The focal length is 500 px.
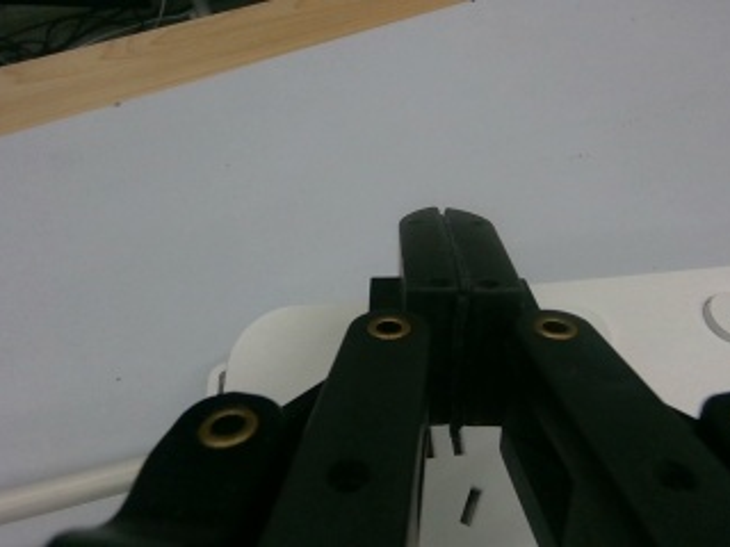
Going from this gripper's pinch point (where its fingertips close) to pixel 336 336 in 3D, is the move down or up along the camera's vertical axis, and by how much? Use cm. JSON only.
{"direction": "down", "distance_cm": 2.0}

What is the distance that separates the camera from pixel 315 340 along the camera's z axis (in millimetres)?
126

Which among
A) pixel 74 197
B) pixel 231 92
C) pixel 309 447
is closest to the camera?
pixel 309 447

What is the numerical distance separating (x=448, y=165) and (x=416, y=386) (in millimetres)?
160

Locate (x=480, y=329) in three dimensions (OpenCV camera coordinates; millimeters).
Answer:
(19, 9, 81)

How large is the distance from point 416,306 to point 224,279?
11.4cm

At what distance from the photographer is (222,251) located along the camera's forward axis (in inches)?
7.40

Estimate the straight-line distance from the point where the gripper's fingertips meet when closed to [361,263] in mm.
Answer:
76

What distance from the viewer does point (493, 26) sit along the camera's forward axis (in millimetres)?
276

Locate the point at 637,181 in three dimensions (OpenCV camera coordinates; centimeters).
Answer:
(11.4, -3.9, 19.7)

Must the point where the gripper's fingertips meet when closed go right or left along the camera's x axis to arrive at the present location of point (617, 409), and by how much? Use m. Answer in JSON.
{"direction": "right", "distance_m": 0.017}

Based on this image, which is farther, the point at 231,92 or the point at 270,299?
the point at 231,92

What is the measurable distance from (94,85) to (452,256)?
0.895ft

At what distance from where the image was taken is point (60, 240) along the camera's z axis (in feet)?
0.64

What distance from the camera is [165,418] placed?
150 millimetres

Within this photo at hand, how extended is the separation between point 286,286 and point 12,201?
123mm

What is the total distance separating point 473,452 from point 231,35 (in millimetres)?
292

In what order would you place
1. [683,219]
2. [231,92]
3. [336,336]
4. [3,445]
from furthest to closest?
[231,92]
[683,219]
[3,445]
[336,336]

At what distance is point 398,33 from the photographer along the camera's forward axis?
0.904 feet

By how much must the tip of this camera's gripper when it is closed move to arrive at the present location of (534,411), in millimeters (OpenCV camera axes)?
(10, 24, -39)

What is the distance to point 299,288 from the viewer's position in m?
0.18

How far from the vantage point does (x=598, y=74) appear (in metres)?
0.24

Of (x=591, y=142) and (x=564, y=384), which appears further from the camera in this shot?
(x=591, y=142)

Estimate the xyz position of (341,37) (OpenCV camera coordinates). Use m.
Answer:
(-0.013, -0.131, 0.275)

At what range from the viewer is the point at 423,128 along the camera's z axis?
0.22 metres

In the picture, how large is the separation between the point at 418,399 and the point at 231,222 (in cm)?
15.1

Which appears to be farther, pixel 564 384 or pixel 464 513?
pixel 464 513
